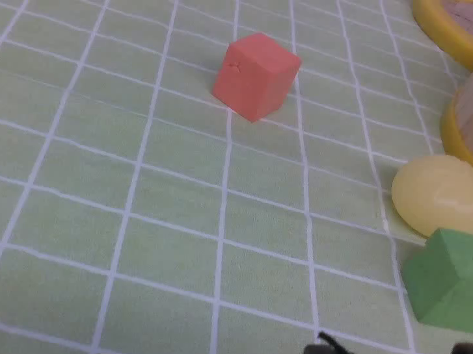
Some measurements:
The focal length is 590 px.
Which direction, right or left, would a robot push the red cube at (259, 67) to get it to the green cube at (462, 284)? right
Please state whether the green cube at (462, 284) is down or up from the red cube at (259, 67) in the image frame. down
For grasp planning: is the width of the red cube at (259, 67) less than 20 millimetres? no
